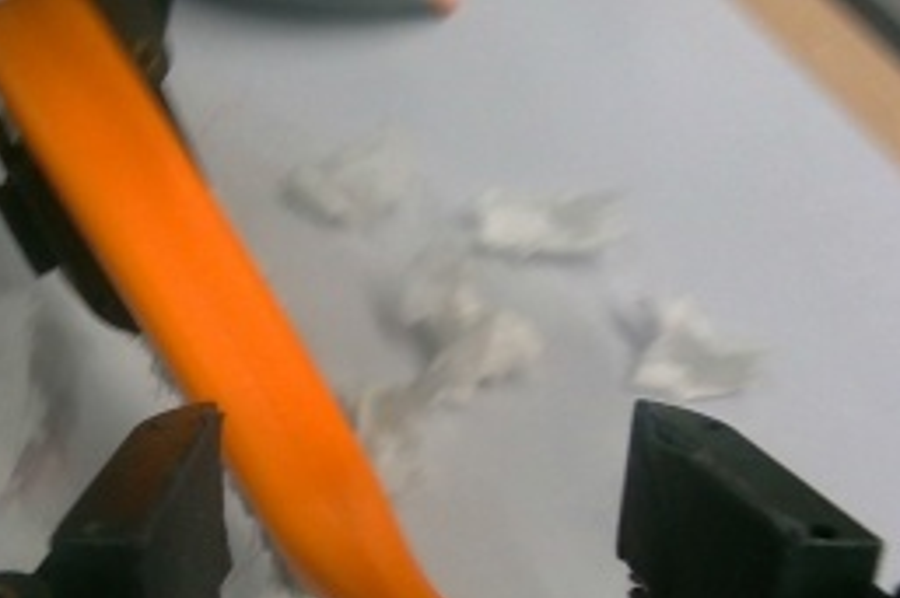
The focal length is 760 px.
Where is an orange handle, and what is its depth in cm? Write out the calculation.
Position in the image: (85, 110)
Opposite edges: (237, 474), (339, 406)
Size in pixels = sqrt((339 - 237)^2 + (474 - 406)^2) = 123 px
Actual size: about 1.8 cm
Distance = focal length * actual size / size in pixels = 760 * 1.8 / 123 = 11.1 cm
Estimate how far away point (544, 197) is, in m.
0.313
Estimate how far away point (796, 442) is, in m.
0.273
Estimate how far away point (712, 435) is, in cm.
8.8
